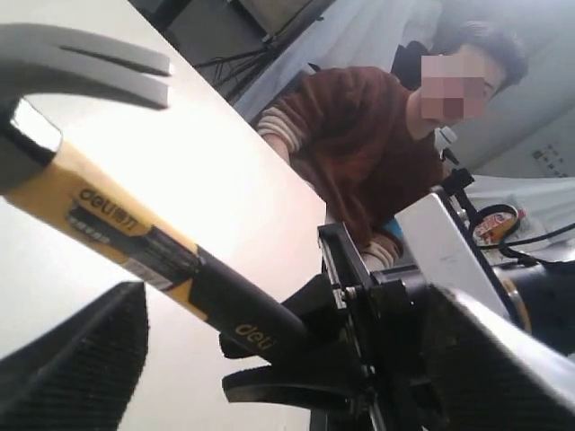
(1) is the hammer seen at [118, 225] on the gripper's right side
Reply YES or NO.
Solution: NO
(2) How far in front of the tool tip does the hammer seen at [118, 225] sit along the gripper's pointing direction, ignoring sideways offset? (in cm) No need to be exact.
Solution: Close to 4cm.
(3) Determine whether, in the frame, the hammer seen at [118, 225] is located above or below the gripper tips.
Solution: In the frame, the hammer seen at [118, 225] is above the gripper tips.
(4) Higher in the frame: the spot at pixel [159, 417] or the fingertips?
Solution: The fingertips are higher in the frame.
